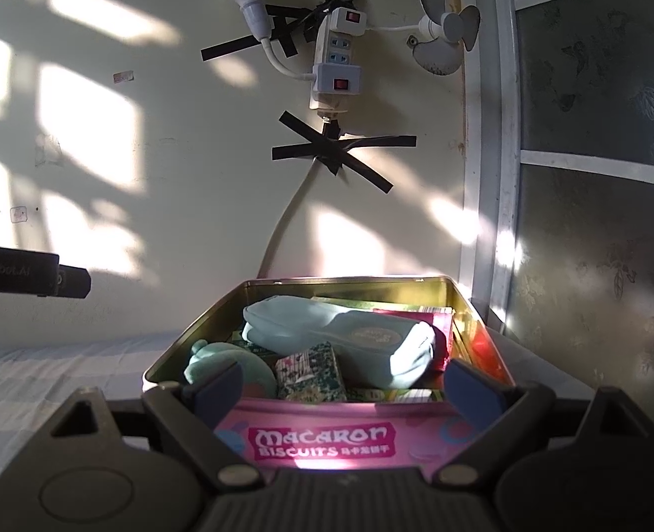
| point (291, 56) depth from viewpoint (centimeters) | 48.5 |
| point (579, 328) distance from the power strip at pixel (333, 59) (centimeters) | 53.2 |
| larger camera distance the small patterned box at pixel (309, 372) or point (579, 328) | point (579, 328) |
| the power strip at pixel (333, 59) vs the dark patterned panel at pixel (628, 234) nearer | dark patterned panel |
